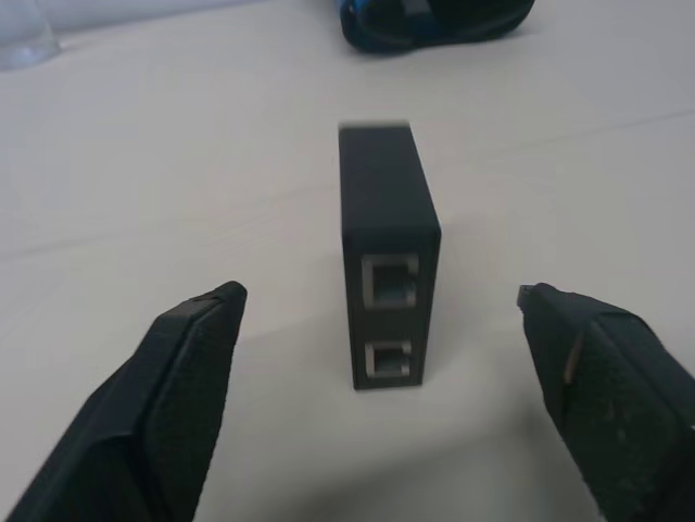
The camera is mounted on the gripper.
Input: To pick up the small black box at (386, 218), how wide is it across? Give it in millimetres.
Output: Looks like 19 millimetres.
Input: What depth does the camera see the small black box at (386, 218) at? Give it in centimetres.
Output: About 8.7 centimetres from the camera.
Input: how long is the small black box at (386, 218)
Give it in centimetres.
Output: Maybe 7.2 centimetres.
